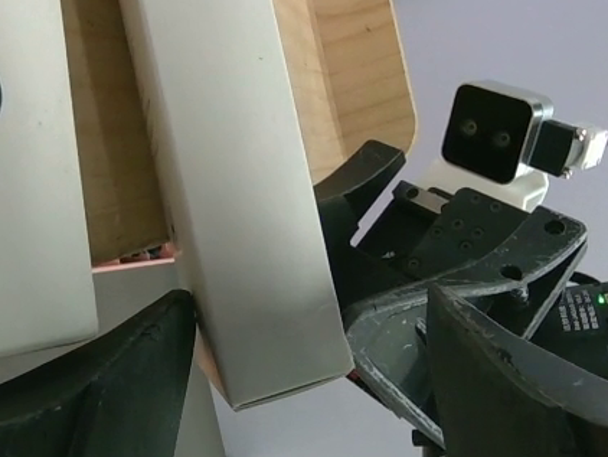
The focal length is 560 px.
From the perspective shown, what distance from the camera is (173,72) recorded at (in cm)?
12.8

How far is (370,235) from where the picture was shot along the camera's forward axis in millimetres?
270

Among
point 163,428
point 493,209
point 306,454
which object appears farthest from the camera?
point 306,454

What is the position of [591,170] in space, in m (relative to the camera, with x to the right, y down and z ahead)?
(0.394, -0.079, 0.767)

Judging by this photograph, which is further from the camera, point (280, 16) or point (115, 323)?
point (115, 323)

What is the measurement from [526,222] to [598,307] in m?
0.091

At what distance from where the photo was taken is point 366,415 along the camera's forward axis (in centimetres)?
90.8

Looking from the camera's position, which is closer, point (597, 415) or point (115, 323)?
point (597, 415)

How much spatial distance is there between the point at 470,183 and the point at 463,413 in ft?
0.585

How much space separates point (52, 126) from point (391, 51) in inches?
12.47

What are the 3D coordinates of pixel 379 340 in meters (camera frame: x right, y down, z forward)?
(0.022, 0.032, 0.161)

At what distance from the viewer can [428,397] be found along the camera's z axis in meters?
0.192

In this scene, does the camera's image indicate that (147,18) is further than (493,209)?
No

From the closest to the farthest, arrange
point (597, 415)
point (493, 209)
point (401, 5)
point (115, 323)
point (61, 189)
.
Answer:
point (597, 415)
point (61, 189)
point (493, 209)
point (115, 323)
point (401, 5)

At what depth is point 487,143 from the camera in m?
0.267

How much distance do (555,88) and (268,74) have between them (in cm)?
74.8

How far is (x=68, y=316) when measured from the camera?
92mm

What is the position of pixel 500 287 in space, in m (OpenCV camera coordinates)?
(0.066, 0.020, 0.190)

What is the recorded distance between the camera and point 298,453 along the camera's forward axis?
95.6 cm

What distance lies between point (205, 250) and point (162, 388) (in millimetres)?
32

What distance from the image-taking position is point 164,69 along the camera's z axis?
5.03 inches

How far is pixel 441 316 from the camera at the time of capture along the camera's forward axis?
12.8 cm

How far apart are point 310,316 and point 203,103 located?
56 mm
